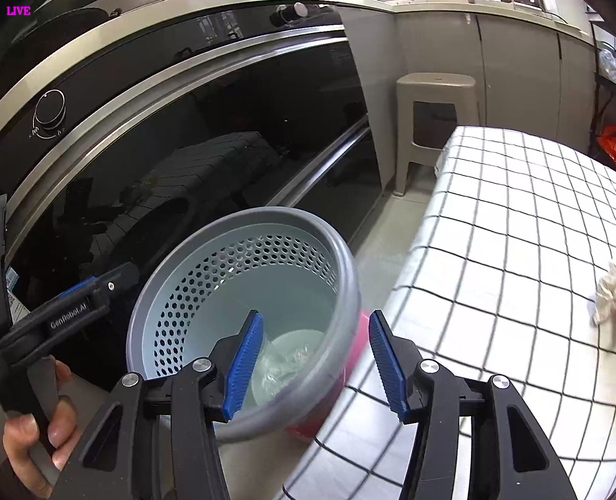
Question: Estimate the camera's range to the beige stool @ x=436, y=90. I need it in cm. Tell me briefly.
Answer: 59.0cm.

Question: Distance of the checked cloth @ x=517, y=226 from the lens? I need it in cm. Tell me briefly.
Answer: Roughly 19.1cm from the viewpoint.

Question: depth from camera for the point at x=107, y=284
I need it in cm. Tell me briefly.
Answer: Its depth is about 13.6cm.

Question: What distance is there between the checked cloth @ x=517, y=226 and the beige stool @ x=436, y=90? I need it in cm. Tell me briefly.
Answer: It's about 65.0cm.

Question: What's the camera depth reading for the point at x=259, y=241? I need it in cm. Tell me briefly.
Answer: Close to 33.0cm.

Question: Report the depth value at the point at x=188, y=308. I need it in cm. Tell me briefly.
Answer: Close to 32.6cm.

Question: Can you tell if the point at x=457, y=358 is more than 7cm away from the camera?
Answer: yes

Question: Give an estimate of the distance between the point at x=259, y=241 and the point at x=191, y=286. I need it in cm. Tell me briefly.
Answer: Estimated: 11.9cm.

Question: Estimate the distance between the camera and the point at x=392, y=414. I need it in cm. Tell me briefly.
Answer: Around 13.1cm.

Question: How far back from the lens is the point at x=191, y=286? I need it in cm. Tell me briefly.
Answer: Depth: 32.6cm.

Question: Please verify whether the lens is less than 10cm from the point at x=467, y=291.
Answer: no

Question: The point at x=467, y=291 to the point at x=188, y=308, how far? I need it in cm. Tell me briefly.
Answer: Close to 34.4cm.

